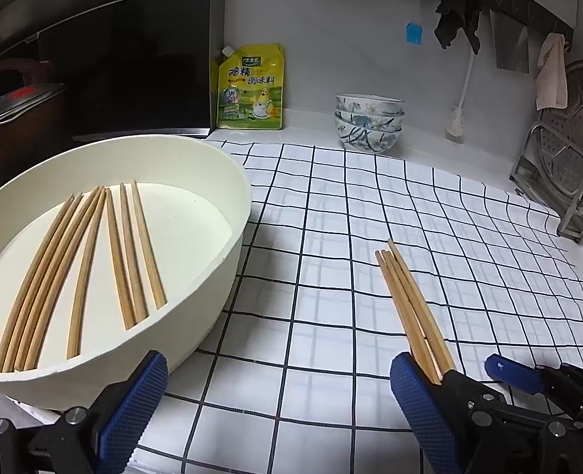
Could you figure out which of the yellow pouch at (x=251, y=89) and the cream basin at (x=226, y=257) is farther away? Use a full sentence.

Between the yellow pouch at (x=251, y=89) and the cream basin at (x=226, y=257), the one lying at greater depth is the yellow pouch.

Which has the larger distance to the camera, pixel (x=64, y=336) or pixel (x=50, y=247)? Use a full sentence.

Looking at pixel (x=64, y=336) and pixel (x=50, y=247), the one further back is pixel (x=50, y=247).

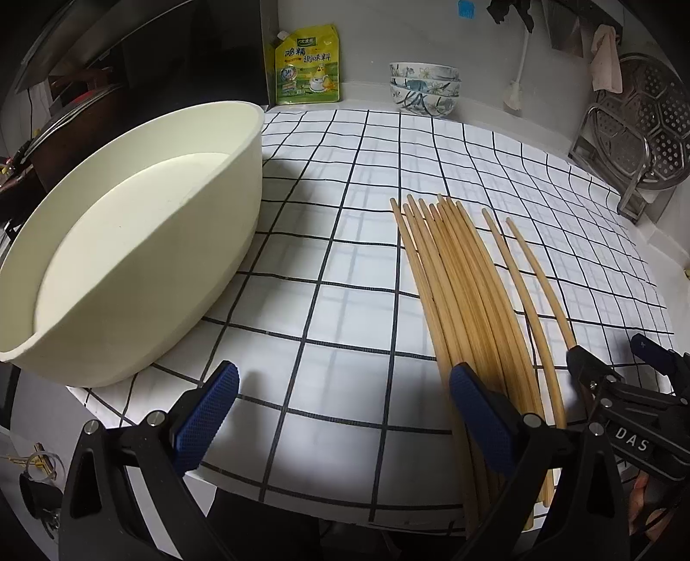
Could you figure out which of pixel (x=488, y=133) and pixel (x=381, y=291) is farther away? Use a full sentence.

Between pixel (x=488, y=133) and pixel (x=381, y=291), the one lying at greater depth is pixel (x=488, y=133).

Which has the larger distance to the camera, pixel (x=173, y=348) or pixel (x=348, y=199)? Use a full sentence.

Looking at pixel (x=173, y=348) and pixel (x=348, y=199), the one further back is pixel (x=348, y=199).

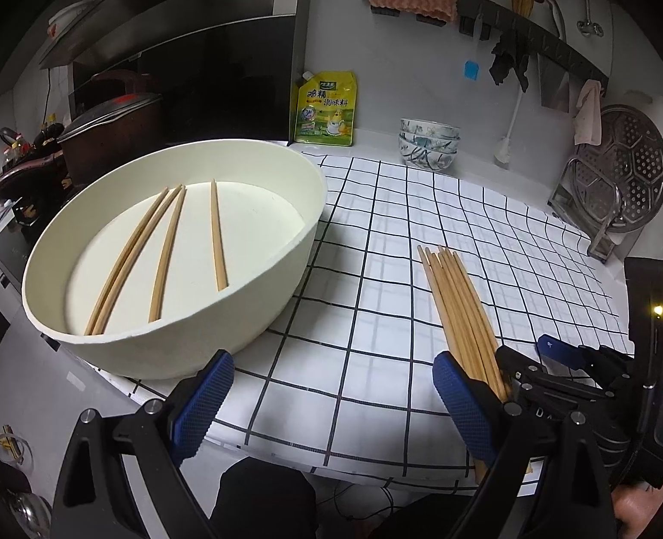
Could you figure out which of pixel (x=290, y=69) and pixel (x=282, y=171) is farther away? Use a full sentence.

Between pixel (x=290, y=69) and pixel (x=282, y=171), the one lying at greater depth is pixel (x=290, y=69).

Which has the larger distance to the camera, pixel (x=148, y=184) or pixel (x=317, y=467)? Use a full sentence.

Looking at pixel (x=148, y=184) and pixel (x=317, y=467), the one further back is pixel (x=148, y=184).

